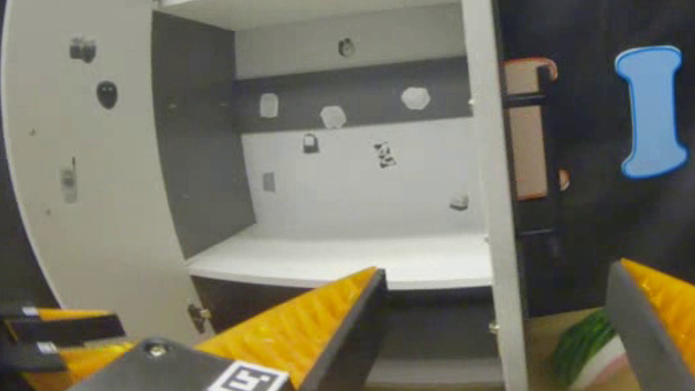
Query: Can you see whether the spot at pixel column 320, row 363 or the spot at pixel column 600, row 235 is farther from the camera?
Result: the spot at pixel column 600, row 235
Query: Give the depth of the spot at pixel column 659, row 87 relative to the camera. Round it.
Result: 67 cm
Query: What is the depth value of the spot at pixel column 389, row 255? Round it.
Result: 68 cm
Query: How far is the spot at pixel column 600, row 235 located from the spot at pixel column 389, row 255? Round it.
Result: 50 cm
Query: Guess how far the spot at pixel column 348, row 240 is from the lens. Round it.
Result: 77 cm
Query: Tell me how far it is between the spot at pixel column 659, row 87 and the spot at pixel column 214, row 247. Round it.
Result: 94 cm
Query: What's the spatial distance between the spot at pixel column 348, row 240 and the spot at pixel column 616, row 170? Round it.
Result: 56 cm
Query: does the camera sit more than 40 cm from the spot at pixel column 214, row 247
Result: yes
